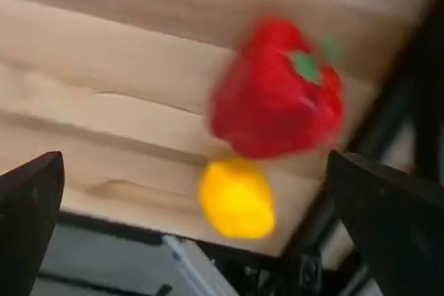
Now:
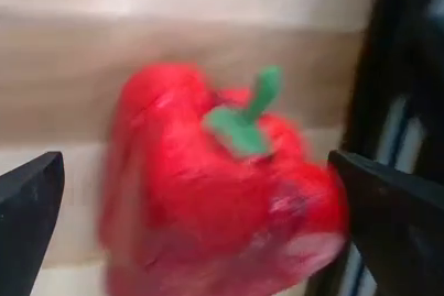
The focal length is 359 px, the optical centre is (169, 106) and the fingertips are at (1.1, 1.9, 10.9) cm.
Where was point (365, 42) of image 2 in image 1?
[410, 31]
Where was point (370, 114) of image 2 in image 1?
[392, 79]
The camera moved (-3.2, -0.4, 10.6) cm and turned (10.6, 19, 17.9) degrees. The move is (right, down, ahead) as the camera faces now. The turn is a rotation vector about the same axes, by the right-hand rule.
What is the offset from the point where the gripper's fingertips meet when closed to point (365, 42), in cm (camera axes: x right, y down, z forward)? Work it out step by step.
Same point in image 1: (410, 31)
Lens distortion: small
Corrected for the turn = (410, 31) rotated by (-10.6, -19, -17.9) degrees = (243, 61)
Parallax in x = 243 - 365 = -122 px
Pixels from centre = 243 - 169 = 74 px
Depth = (focal length * move right - pixels from centre * move ahead) / parallax = (359 * (-3.2) - 74 * 10.6) / (-122) = (-1148.8 - 784.4) / (-122) = -1933.2 / (-122) = 15.8 cm
Right of the camera = (x - centre x) * depth / focal length = (365 - 169) * 15.8 / 359 = 8.6 cm
Down from the camera = (y - centre y) * depth / focal length = (42 - 106) * 15.8 / 359 = -2.8 cm
Offset = (right, down, depth) - fingertips = (8.6, -2.8, 15.8) - (1.1, 1.9, 10.9) = (7.5, -4.7, 4.9) cm
If I closed now, would that point be between the fingertips? no
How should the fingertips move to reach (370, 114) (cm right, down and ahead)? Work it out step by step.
Same point in image 1: (392, 79)
Lens distortion: small
Corrected for the turn = (392, 79) rotated by (-10.6, -19, -17.9) degrees = (245, 103)
Parallax in x = 245 - 370 = -125 px
Pixels from centre = 245 - 169 = 76 px
Depth = (focal length * move right - pixels from centre * move ahead) / parallax = (359 * (-3.2) - 76 * 10.6) / (-125) = (-1148.8 - 805.6) / (-125) = -1954.4 / (-125) = 15.6 cm
Right of the camera = (x - centre x) * depth / focal length = (370 - 169) * 15.6 / 359 = 8.7 cm
Down from the camera = (y - centre y) * depth / focal length = (114 - 106) * 15.6 / 359 = 0.3 cm
Offset = (right, down, depth) - fingertips = (8.7, 0.3, 15.6) - (1.1, 1.9, 10.9) = (7.6, -1.6, 4.7) cm
If I closed now, would that point be between the fingertips? no
